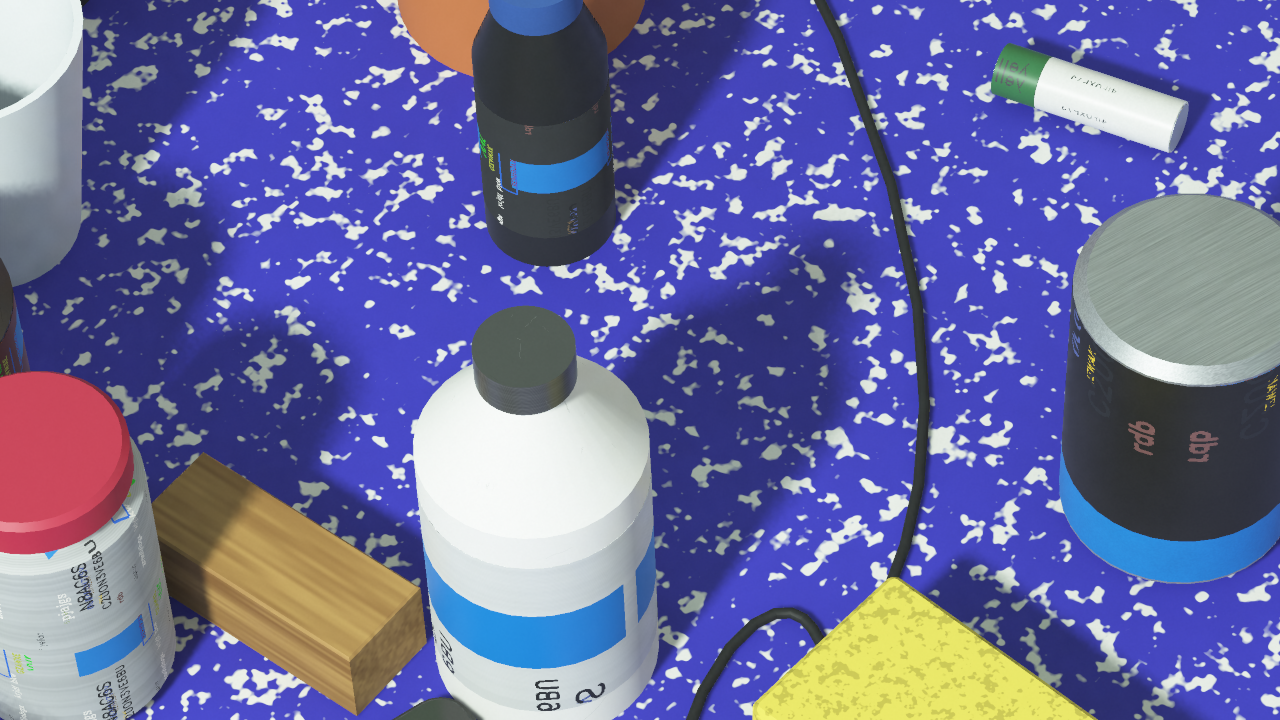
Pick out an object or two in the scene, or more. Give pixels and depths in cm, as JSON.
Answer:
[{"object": "battery", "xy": [1089, 97], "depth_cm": 158.1}, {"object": "block", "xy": [286, 584], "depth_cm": 144.9}]

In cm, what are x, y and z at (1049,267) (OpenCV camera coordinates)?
(13.5, -3.1, 155.8)

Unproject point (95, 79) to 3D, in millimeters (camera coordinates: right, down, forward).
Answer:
(-187, -97, 1621)

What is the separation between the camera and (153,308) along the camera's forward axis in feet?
5.11

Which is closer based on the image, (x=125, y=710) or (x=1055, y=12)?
(x=125, y=710)

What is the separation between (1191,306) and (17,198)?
38.7 cm

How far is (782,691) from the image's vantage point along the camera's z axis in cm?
140.8

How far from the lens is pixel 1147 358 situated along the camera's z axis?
139.5 centimetres

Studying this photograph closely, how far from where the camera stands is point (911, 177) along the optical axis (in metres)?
1.58

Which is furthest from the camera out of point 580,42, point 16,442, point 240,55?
point 240,55

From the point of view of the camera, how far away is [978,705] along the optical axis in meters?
1.40

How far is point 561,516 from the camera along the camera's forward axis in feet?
4.48

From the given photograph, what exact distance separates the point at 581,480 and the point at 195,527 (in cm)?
15.7

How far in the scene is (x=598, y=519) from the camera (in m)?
1.37

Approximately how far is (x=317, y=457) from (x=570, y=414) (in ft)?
0.59

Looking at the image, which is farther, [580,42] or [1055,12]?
[1055,12]

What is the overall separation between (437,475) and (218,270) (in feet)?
0.72

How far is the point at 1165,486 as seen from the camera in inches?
56.46
